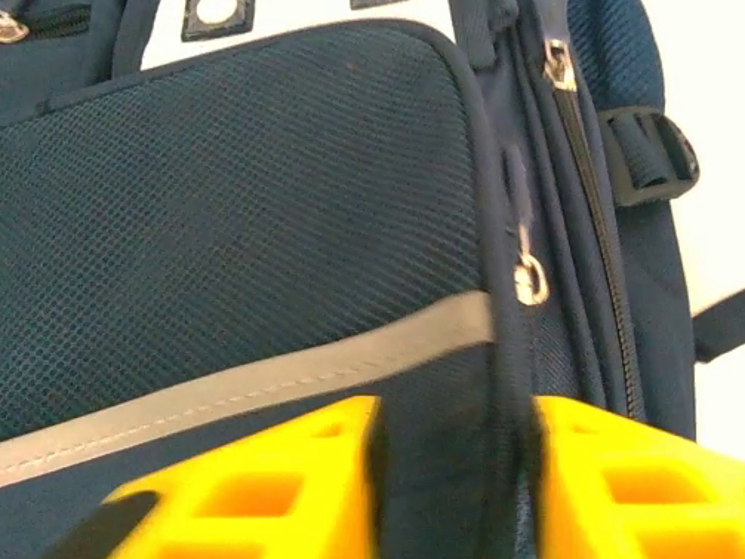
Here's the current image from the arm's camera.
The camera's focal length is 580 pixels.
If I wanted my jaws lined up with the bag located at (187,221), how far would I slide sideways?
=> 0.057 m left
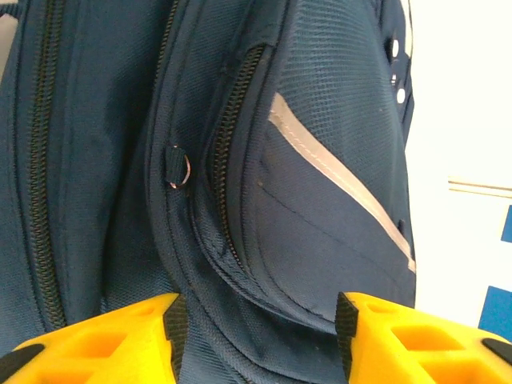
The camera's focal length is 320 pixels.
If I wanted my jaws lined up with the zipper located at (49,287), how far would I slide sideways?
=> 0.066 m left
